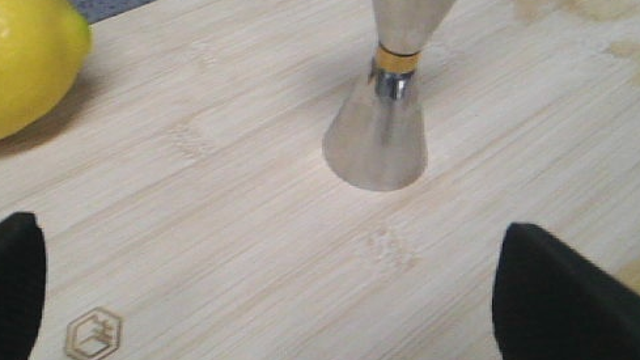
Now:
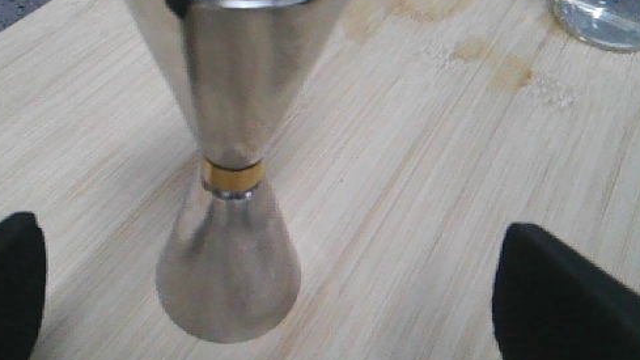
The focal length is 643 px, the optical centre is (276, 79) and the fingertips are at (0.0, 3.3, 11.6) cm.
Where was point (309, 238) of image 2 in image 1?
[440, 144]
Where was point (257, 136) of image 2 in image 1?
[418, 26]
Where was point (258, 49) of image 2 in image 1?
out of view
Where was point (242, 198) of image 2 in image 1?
[397, 80]
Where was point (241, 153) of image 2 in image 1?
[405, 41]
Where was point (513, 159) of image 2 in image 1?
[631, 135]
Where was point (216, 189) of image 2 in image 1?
[382, 69]
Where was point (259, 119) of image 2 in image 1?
[419, 13]
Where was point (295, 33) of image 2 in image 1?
out of view
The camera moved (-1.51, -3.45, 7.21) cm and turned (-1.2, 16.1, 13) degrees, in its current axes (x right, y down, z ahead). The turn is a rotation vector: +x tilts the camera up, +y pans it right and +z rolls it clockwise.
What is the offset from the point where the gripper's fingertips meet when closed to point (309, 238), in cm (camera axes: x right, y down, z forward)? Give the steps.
In image 1: (440, 144)
Lens distortion: small
Without the rotation = (440, 144) rotated by (1.2, -16.1, -13) degrees = (266, 111)
Parallax in y = 111 - 238 = -127 px
Pixels from centre = 111 - 79 = 32 px
Depth = (focal length × move down - pixels from centre × move ahead) / parallax = (643 × (-3.45) - 32 × 7.21) / (-127) = (-2218.35 - 230.72) / (-127) = -2449.07 / (-127) = 19.3 cm
Right of the camera = (x - centre x) × depth / focal length = (309 - 276) × 19.3 / 643 = 1.0 cm
Down from the camera = (y - centre y) × depth / focal length = (238 - 79) × 19.3 / 643 = 4.8 cm
Offset = (right, down, depth) - fingertips = (1.0, 4.8, 19.3) - (0.0, 3.3, 11.6) = (1.0, 1.5, 7.7) cm
Between the fingers? no
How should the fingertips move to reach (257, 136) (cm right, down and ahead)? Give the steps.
In image 1: (418, 26)
Lens distortion: small
Without the rotation = (418, 26) rotated by (1.2, -16.1, -13) degrees = (220, 4)
Parallax in y = 4 - 136 = -132 px
Pixels from centre = 4 - 79 = -75 px
Depth = (focal length × move down - pixels from centre × move ahead) / parallax = (643 × (-3.45) - (-75) × 7.21) / (-132) = (-2218.35 - (-540.75)) / (-132) = -1677.6 / (-132) = 12.7 cm
Right of the camera = (x - centre x) × depth / focal length = (257 - 276) × 12.7 / 643 = -0.4 cm
Down from the camera = (y - centre y) × depth / focal length = (136 - 79) × 12.7 / 643 = 1.1 cm
Offset = (right, down, depth) - fingertips = (-0.4, 1.1, 12.7) - (0.0, 3.3, 11.6) = (-0.4, -2.2, 1.1) cm
Between the fingers? no
